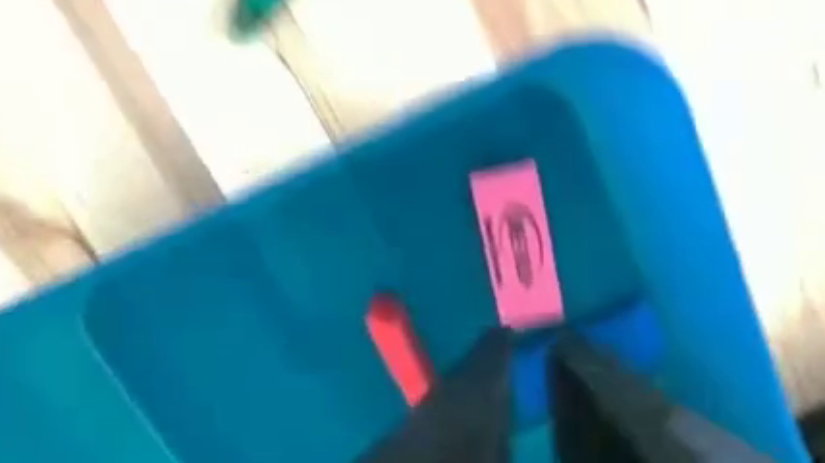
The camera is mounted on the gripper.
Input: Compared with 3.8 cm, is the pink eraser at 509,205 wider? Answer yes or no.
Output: No
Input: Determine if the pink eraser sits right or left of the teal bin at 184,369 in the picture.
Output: right
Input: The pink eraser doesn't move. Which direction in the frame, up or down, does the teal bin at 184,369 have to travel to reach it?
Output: up
